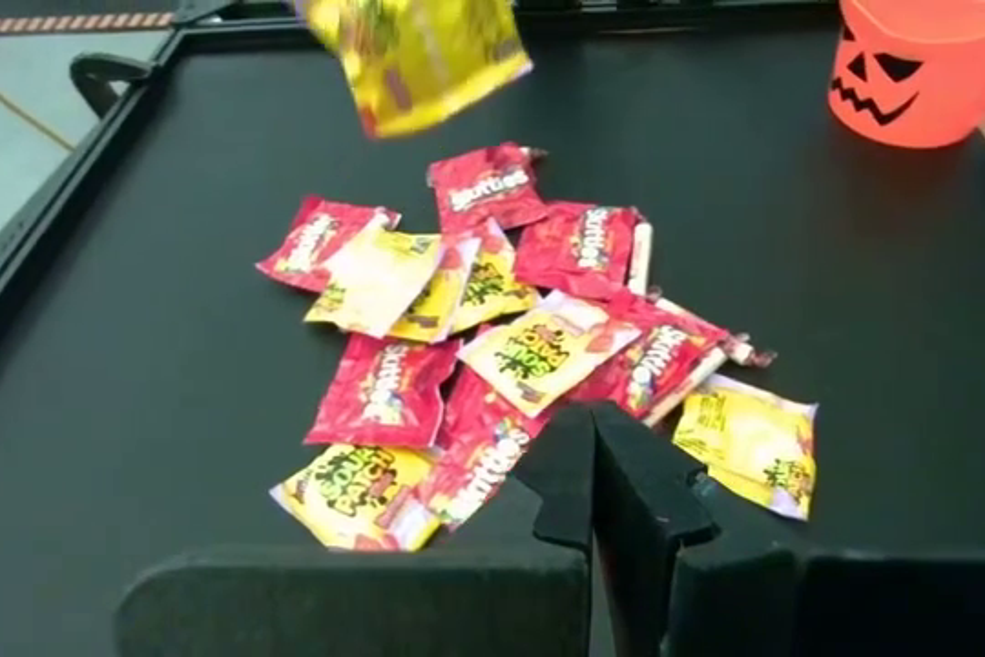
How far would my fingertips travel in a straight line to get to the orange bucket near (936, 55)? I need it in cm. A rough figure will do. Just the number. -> 43
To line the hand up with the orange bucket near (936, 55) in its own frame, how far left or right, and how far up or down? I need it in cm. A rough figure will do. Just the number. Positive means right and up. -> 25, 10
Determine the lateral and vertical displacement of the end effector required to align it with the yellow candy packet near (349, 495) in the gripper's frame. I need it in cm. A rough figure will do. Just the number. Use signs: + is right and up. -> -10, -12
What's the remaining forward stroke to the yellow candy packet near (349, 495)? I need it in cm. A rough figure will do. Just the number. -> 15
